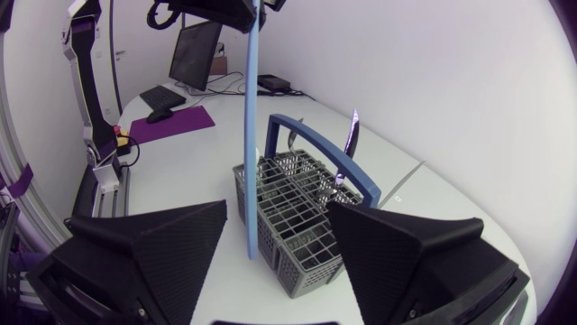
The distance from the camera to the surface at [145, 140] is 0.6 meters.
The distance from the camera to the surface at [155, 59] is 2.1 meters.
The distance from the camera to the surface at [147, 73] is 2.1 meters.
The distance from the camera to the surface at [109, 114] is 2.1 meters.
The distance from the camera to the surface at [221, 54] is 1.4 meters.
The distance from the camera to the surface at [207, 321] is 0.2 meters.
